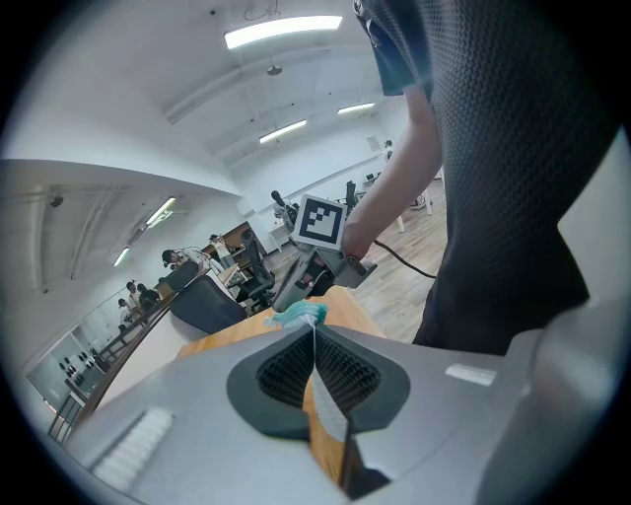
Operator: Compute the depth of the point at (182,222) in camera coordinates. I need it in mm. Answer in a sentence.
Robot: From the viewpoint of this photo, the point at (182,222) is 3816 mm away.
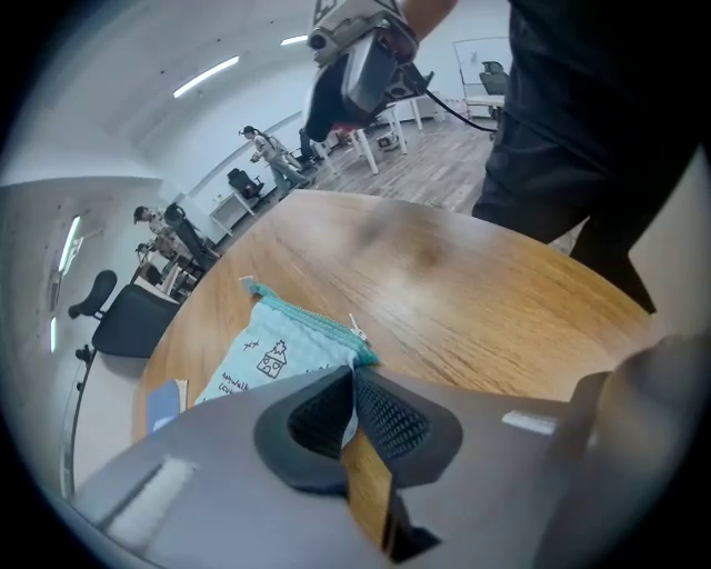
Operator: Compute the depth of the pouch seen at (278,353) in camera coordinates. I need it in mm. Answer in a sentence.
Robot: From the viewpoint of this photo, the pouch seen at (278,353) is 122 mm away.
